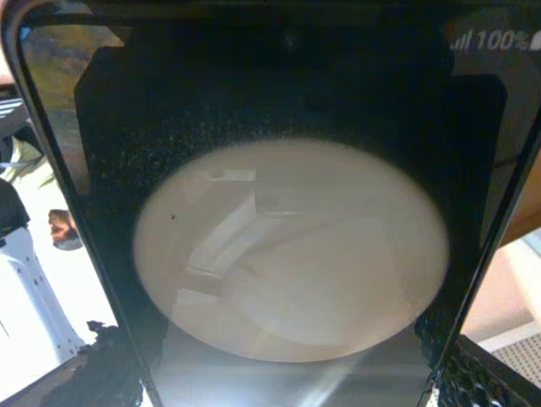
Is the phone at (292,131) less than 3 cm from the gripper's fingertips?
No.

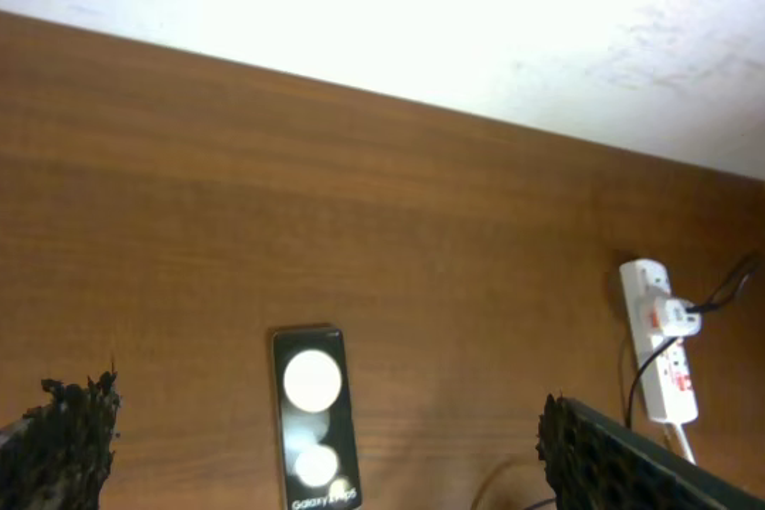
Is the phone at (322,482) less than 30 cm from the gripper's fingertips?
No.

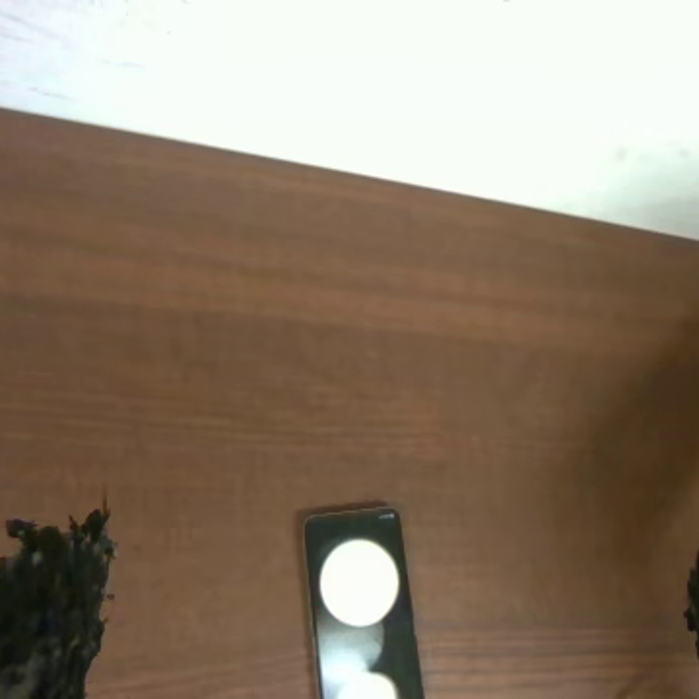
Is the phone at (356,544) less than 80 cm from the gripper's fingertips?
Yes.

